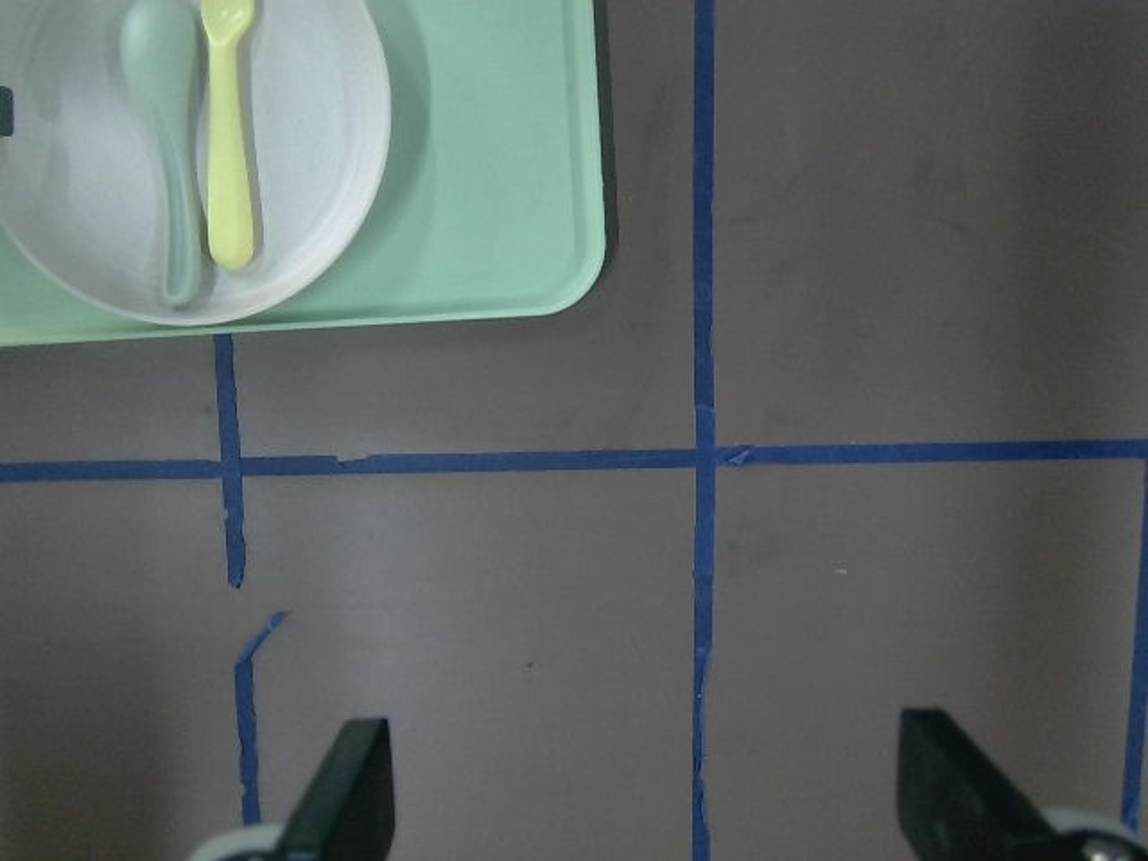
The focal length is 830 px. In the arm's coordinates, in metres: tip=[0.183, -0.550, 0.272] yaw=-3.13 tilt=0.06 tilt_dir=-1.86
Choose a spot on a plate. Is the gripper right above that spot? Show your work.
Plate: at (321, 108)
Where the gripper would land: (596, 520)
Error right in the image: about -0.130 m
Error up in the image: about 0.209 m
Image right, in the arm's axes = (cos(yaw), sin(yaw)) = (cos(-3.13), sin(-3.13)) = (-1.000, -0.012)
Image up, in the arm's axes = (-sin(yaw), cos(yaw)) = (0.012, -1.000)
Move = error right * image right + error up * image up = -0.130 * (-1.000, -0.012) + 0.209 * (0.012, -1.000) = (0.133, -0.207) m
Target = tip + move = (0.183, -0.550) + (0.133, -0.207) = (0.316, -0.757) m
Length of the move = sqrt(0.133^2 + (-0.207)^2) = 0.246 m
Lined up (within 0.02 m)? 0.246 >= 0.02, so no
